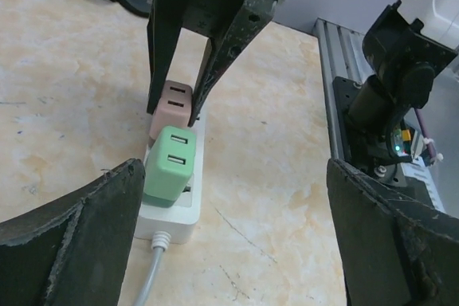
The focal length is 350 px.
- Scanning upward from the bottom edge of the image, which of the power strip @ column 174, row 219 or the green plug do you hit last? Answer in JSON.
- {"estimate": "the green plug"}
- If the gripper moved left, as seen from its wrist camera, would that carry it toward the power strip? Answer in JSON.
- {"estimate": "yes"}
